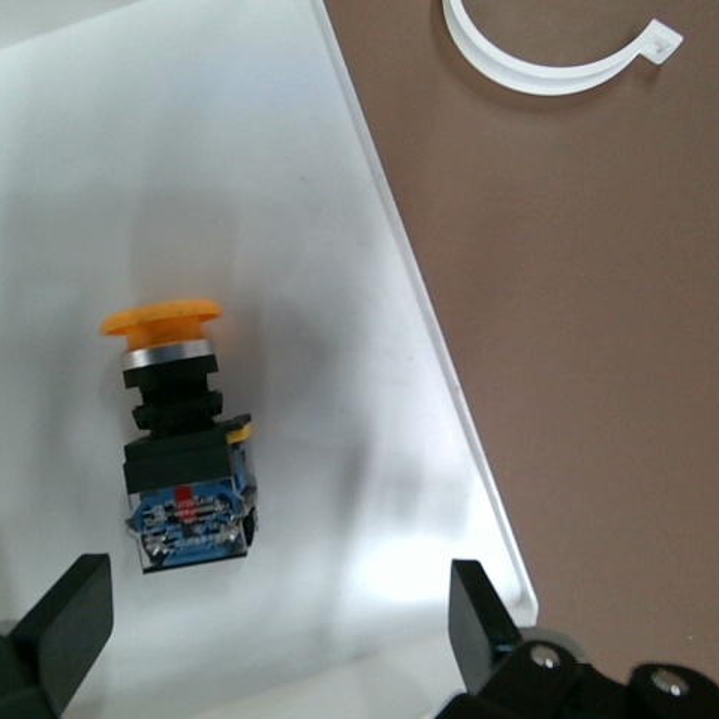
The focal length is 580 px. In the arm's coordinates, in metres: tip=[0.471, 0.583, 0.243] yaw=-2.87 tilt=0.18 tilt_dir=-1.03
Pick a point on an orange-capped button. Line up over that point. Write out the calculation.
Orange-capped button: at (179, 441)
Going straight down, the gripper lands at: (298, 537)
Offset right in the image ≈ -0.033 m
Offset up in the image ≈ 0.036 m
Image right, in the arm's axes = (cos(yaw), sin(yaw)) = (cos(-2.87), sin(-2.87)) = (-0.963, -0.268)
Image up, in the arm's axes = (-sin(yaw), cos(yaw)) = (0.268, -0.963)
Move = offset right × image right + offset up × image up = -0.033 × (-0.963, -0.268) + 0.036 × (0.268, -0.963) = (0.041, -0.026) m
Target = tip + move = (0.471, 0.583) + (0.041, -0.026) = (0.512, 0.557) m
Distance to move = √(0.041² + (-0.026)²) = 0.049 m
Already lined up (within 0.02 m)? 0.049 ≥ 0.02, so no
